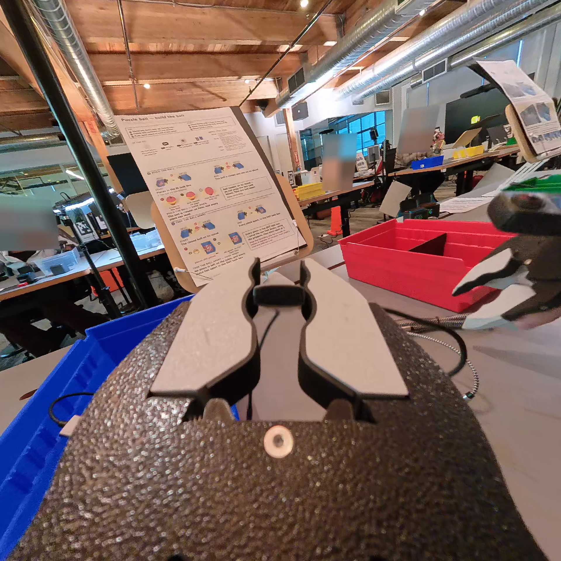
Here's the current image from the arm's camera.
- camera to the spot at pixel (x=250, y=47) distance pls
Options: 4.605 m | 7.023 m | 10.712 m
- 4.605 m
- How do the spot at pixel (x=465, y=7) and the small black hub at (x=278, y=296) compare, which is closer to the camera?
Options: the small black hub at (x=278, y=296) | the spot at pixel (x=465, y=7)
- the small black hub at (x=278, y=296)
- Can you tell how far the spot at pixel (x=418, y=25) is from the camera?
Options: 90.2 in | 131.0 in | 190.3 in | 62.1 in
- 190.3 in
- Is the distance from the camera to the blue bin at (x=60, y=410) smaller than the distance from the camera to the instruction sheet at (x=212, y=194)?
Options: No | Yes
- Yes
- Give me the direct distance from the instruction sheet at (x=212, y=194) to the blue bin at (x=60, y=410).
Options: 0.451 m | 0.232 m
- 0.451 m
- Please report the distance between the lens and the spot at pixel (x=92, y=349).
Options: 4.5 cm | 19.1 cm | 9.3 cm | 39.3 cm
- 39.3 cm
